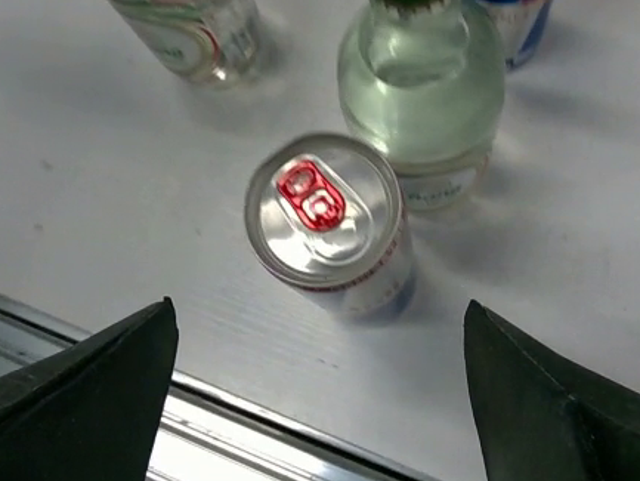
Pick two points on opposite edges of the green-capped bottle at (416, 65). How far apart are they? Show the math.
True span ≈ 5.9 cm
Edge pixels: (339, 65), (503, 65)
Span in the image = 503 - 339 = 164 px
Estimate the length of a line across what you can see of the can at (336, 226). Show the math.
True span ≈ 5.0 cm
Edge pixels: (249, 239), (405, 216)
Span in the image = sqrt((405 - 249)^2 + (239 - 216)^2) = 158 px
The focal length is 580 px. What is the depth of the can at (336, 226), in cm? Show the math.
Distance from the camera = focal length * true span / span in the image = 580 * 5.0 / 158 = 18.4 cm
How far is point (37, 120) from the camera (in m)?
0.37
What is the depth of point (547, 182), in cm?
30.6
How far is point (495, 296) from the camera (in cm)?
29.8
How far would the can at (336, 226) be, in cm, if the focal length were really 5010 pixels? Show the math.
Distance from the camera = focal length * true span / span in the image = 5010 * 5.0 / 158 = 158.5 cm
